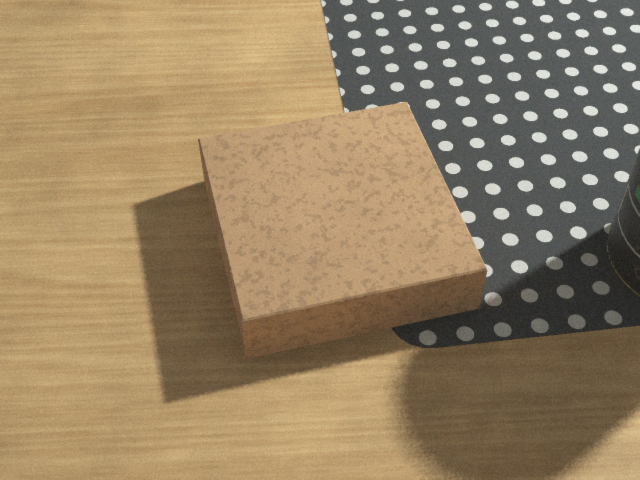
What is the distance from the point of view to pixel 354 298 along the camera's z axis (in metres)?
0.38

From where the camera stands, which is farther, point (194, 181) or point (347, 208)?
point (194, 181)

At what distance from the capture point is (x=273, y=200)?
0.42 meters

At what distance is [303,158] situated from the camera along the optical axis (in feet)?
1.43

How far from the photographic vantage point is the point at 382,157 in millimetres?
437

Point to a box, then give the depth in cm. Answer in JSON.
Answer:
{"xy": [337, 229], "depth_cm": 40.7}

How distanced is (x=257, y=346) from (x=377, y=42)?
0.24 m

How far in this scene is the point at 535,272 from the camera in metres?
0.43

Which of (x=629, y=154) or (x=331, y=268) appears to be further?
(x=629, y=154)

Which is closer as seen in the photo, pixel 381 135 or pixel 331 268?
pixel 331 268

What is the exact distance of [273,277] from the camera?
0.39m

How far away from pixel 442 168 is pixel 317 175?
81 mm

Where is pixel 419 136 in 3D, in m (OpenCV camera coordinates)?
(0.050, -0.052, 0.447)

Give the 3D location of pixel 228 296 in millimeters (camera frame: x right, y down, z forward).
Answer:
(-43, 27, 422)

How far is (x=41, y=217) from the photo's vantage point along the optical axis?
0.46 m

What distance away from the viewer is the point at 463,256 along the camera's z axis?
0.40 metres

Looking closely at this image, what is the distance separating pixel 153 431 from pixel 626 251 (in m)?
0.23

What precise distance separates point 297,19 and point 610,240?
24.7 cm
